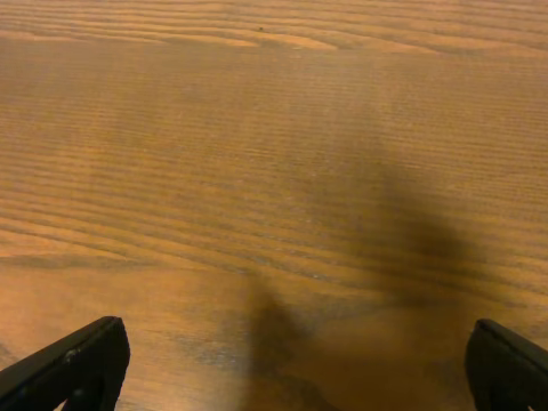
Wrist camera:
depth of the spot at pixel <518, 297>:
6.7 inches.
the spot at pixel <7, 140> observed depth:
10.4 inches.
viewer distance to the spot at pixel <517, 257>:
7.1 inches.
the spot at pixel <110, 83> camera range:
11.1 inches.
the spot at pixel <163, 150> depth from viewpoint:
9.6 inches.
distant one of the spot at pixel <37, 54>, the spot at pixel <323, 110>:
The spot at pixel <37, 54>.
